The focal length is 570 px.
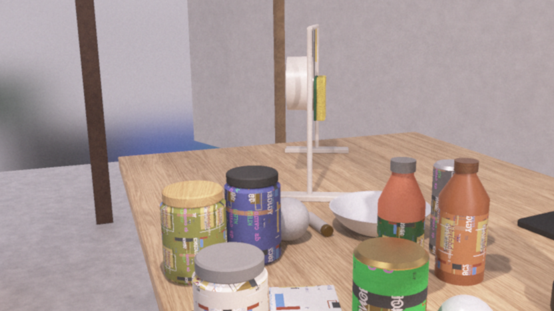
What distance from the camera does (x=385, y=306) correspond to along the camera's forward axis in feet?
1.753

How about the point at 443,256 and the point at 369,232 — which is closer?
the point at 443,256

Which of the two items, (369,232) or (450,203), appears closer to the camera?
(450,203)

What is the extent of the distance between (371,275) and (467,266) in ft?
0.768

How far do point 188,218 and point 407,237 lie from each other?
266 mm

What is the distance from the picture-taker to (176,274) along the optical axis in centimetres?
72.7

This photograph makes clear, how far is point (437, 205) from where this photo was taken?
790mm

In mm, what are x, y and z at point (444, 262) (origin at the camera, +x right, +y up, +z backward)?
(214, -137, -724)

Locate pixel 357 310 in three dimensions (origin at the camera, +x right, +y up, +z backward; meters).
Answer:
(0.080, -0.152, -0.557)

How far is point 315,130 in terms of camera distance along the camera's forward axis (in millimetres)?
1433

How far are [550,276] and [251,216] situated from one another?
0.400 meters

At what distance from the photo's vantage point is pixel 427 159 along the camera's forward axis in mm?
1358

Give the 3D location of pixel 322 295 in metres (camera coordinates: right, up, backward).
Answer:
(0.052, -0.159, -0.641)

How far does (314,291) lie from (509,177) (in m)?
0.721

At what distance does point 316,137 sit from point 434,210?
663mm

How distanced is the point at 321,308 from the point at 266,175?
21.4 centimetres

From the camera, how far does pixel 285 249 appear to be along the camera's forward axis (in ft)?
2.759

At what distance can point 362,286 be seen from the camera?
1.789 ft

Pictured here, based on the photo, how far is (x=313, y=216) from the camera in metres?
0.927

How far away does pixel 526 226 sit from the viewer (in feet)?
2.955
